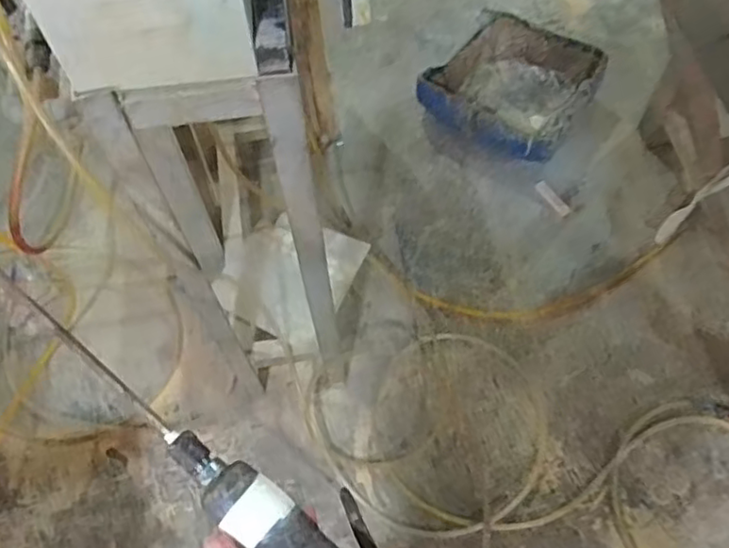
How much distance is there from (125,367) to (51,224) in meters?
0.374

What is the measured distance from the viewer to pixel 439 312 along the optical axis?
1.481 m

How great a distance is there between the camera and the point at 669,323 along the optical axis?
145.3 cm

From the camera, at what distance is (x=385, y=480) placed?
4.291ft

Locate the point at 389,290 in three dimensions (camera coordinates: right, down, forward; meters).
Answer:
(0.060, 0.041, 1.494)

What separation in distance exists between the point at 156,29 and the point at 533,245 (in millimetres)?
1166

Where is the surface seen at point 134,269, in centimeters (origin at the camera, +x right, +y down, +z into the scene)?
(-53.2, -0.9, 150.3)

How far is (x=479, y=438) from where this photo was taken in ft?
4.421

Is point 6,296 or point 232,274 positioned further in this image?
point 6,296

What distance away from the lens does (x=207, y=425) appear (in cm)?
135.7

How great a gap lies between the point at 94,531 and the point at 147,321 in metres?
0.457

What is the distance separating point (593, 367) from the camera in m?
1.407

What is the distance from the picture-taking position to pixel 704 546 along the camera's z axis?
1.242 metres

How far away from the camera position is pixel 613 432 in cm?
134.5

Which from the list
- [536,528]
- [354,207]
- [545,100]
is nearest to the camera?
[536,528]

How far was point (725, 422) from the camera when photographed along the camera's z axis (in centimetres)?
134.7

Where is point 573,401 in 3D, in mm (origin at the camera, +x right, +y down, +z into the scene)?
(449, 274, 1376)

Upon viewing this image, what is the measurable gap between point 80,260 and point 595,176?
1.251 meters

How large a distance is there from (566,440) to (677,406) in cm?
25.6

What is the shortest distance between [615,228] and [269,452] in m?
0.962

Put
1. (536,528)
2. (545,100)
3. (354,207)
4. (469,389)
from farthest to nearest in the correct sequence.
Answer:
(545,100)
(354,207)
(469,389)
(536,528)

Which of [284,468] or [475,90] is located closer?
[284,468]

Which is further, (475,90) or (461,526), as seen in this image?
(475,90)
